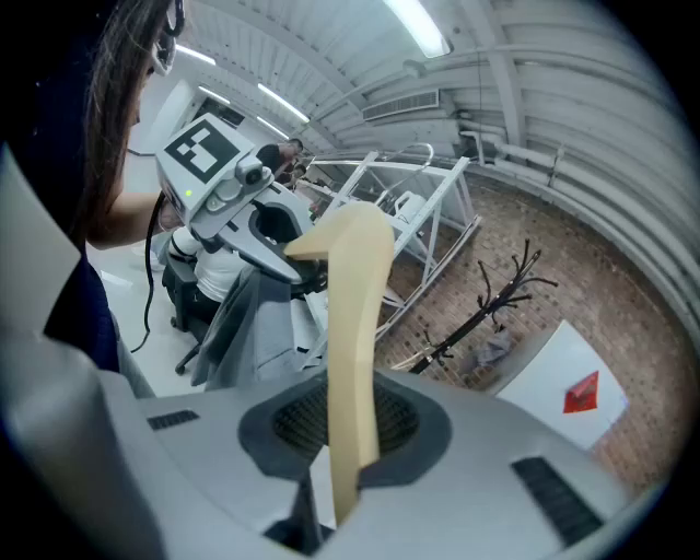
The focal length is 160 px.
Query: Is point (252, 199) less than 10 inches from the camera? (yes/no)
Result: Yes.
Query: Pick the farther one: point (429, 259) or point (345, 323).
Result: Point (429, 259).
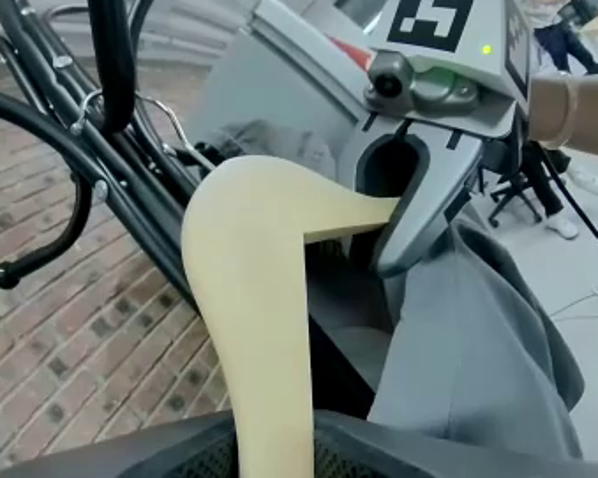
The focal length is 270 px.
Query: Is point (156, 161) less than 10 inches from the camera? (yes/no)
Result: Yes.
Query: Pick the farther one: point (103, 339) or point (235, 89).
Result: Point (103, 339).
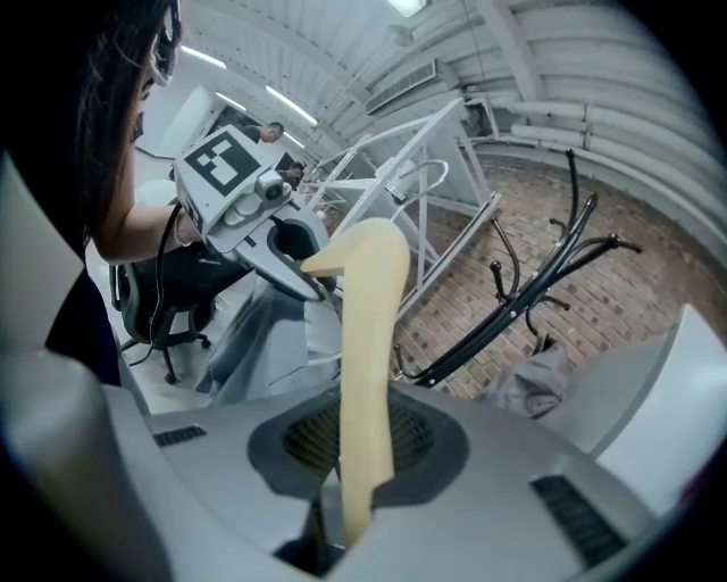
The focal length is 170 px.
Query: Is point (367, 204) less than 14 inches from the camera? (yes/no)
Result: No.
Query: Pick the farther one: point (452, 314) or point (339, 161).
Result: Point (339, 161).
